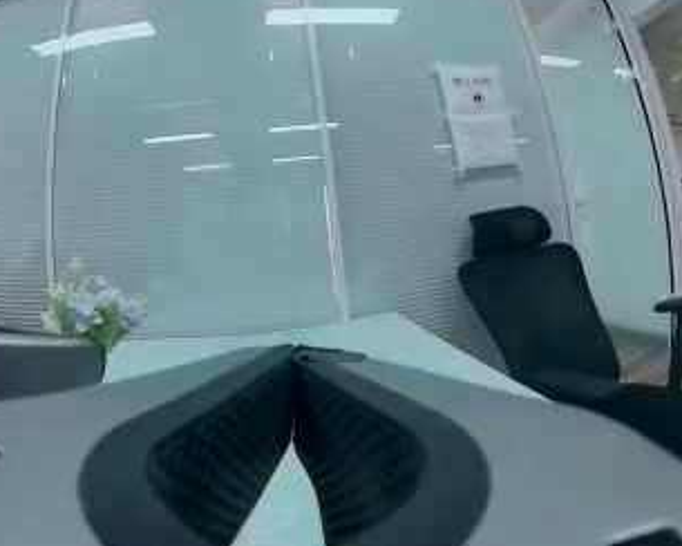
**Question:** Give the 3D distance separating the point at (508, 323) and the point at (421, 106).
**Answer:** About 0.884 m apart.

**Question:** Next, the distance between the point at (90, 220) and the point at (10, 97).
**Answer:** Straight line: 0.736 m.

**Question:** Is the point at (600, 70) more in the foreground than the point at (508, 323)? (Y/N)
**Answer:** N

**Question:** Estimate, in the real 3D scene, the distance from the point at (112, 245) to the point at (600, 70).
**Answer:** 2.647 m or so.

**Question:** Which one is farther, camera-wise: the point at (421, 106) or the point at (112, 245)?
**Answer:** The point at (421, 106) is the more distant one.

